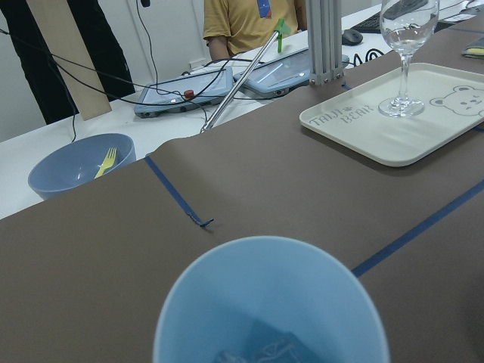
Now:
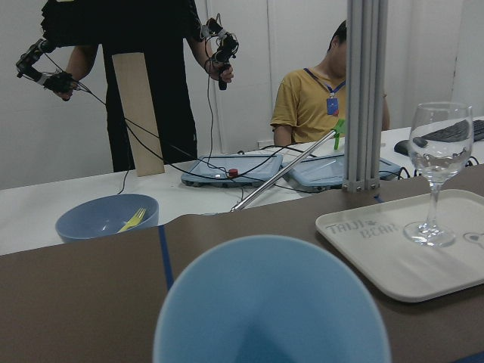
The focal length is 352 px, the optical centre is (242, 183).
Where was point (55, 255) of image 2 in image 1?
[49, 210]
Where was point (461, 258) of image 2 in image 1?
[434, 120]
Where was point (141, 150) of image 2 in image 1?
[80, 89]
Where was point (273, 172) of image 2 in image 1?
[228, 85]
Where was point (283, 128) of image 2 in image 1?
[218, 40]
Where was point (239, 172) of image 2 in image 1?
[195, 93]
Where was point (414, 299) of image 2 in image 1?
[408, 162]
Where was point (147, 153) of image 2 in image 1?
[88, 92]
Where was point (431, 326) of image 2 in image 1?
[428, 179]
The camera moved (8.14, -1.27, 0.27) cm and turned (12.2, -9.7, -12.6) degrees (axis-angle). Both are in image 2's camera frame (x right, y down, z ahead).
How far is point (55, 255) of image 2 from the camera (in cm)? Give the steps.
Match in image 1: (49, 210)
Lens distortion: small
Without the rotation = (49, 210) rotated by (-12.2, 9.7, 12.6) degrees = (107, 247)
Disparity in x = 107 - 55 = 52 px
Pixels from centre = 107 - 242 = -135 px
Depth = (focal length · move right - pixels from centre · move ahead) / disparity = (352 · 8.14 - (-135) · 0.27) / 52 = (2865.28 - (-36.45)) / 52 = 2901.73 / 52 = 55.8 cm
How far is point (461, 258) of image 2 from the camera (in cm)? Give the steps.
Match in image 1: (434, 120)
Lens distortion: small
Without the rotation = (434, 120) rotated by (-12.2, 9.7, 12.6) degrees = (521, 248)
Disparity in x = 521 - 461 = 60 px
Pixels from centre = 521 - 242 = 279 px
Depth = (focal length · move right - pixels from centre · move ahead) / disparity = (352 · 8.14 - 279 · 0.27) / 60 = (2865.28 - 75.33) / 60 = 2789.95 / 60 = 46.5 cm
